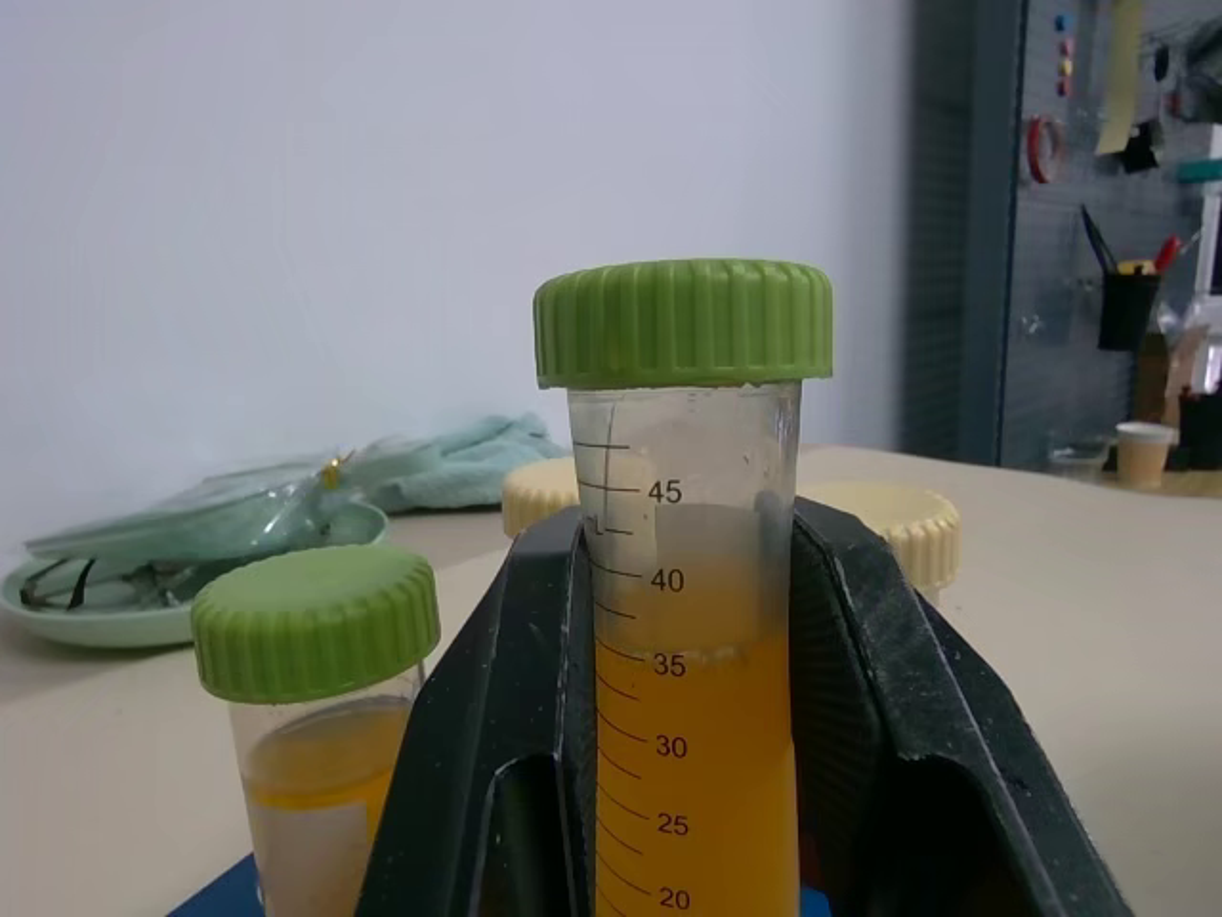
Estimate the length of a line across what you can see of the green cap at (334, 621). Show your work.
Physical span ≈ 3.7 cm
Edges: (196, 642), (435, 606)
Apparent span = √((435 − 196)² + (642 − 606)²) = 242 px
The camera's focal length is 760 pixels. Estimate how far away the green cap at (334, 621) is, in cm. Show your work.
Distance = focal length × physical span ÷ apparent span = 760 × 3.7 ÷ 242 = 11.6 cm
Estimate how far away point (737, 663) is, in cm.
8.3
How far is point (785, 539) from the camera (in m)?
0.085
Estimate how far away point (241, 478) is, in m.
0.523
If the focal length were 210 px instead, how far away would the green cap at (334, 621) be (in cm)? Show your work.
Distance = focal length × physical span ÷ apparent span = 210 × 3.7 ÷ 242 = 3.2 cm
